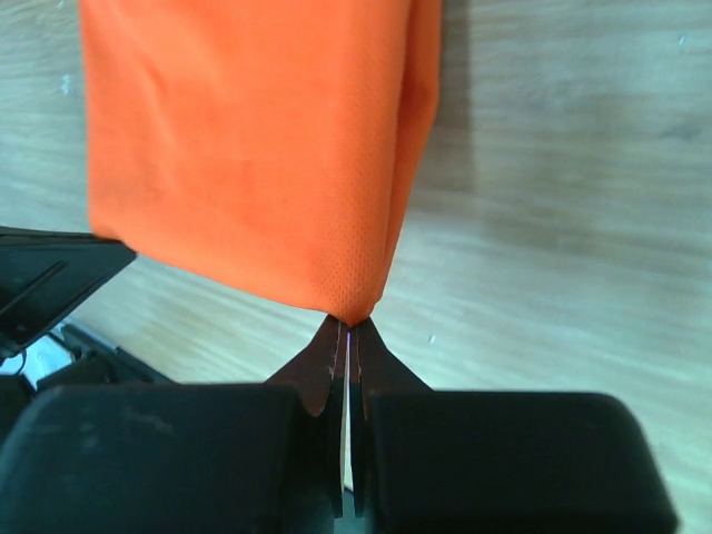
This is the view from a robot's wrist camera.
When the point at (668, 151) and the point at (148, 344) are compared by camera distance, the farther is the point at (148, 344).
In the depth comparison of the point at (89, 325) and the point at (664, 241), the closer one is the point at (664, 241).
Of the point at (62, 41) and the point at (355, 95), the one farther from the camera is the point at (62, 41).
Relative to the camera, the point at (353, 28) sits at a depth of 0.143 m.
Going straight from the point at (355, 95) to the point at (353, 28) covers 0.022 m.
